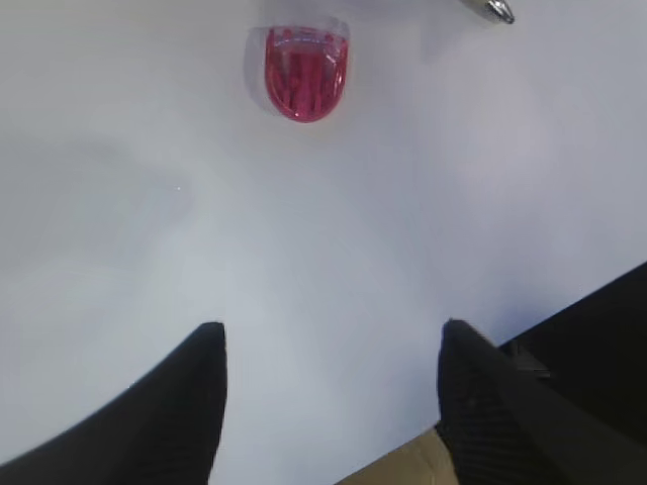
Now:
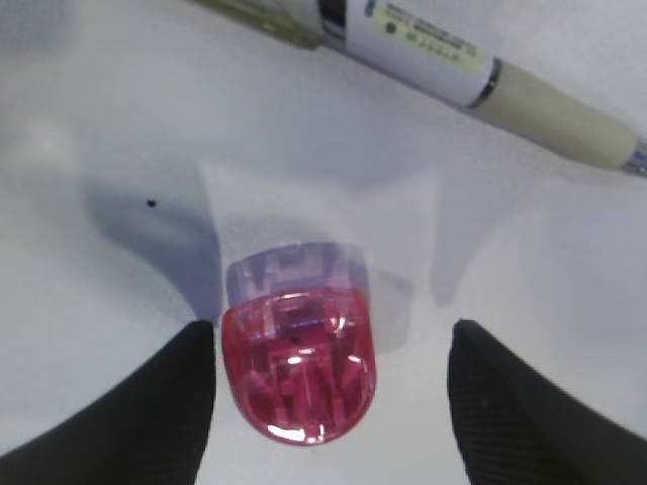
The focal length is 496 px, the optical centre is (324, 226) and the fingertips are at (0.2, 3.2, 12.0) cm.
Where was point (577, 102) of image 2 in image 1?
out of view
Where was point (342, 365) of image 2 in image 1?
[327, 78]
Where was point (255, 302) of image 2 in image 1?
[285, 29]
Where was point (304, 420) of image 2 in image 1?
[300, 104]
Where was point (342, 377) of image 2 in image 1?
[325, 84]
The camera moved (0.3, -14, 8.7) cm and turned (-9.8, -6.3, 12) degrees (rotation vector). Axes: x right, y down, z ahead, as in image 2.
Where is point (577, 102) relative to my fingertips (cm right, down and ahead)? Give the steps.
In image 1: out of view, so can't triangulate
Depth by eye ≈ 10.9 cm
Right of the camera = (x - centre x) · depth / focal length = (577 - 324) · 10.9 / 496 = 5.6 cm
Down from the camera = (y - centre y) · depth / focal length = (102 - 226) · 10.9 / 496 = -2.7 cm
Offset = (right, down, depth) - fingertips = (5.6, -2.7, 10.9) - (0.2, 3.2, 12.0) = (5.4, -5.9, -1.1) cm
If I closed now, would that point be between the fingertips? no
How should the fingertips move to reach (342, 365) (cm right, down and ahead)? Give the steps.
In image 1: (327, 78)
Lens distortion: small
Without the rotation = (327, 78) rotated by (9.8, 6.3, -12) degrees = (341, -24)
Shift in y = -24 - 365 = -389 px
Pixels from centre = -24 - 226 = -250 px
Depth = (focal length · move down - pixels from centre · move ahead) / shift = (496 · (-14) - (-250) · 8.7) / (-389) = (-6944 - (-2175)) / (-389) = -4769 / (-389) = 12.3 cm
Right of the camera = (x - centre x) · depth / focal length = (342 - 324) · 12.3 / 496 = 0.4 cm
Down from the camera = (y - centre y) · depth / focal length = (365 - 226) · 12.3 / 496 = 3.4 cm
Offset = (right, down, depth) - fingertips = (0.4, 3.4, 12.3) - (0.2, 3.2, 12.0) = (0.2, 0.2, 0.3) cm
If I closed now, would that point be between the fingertips? yes
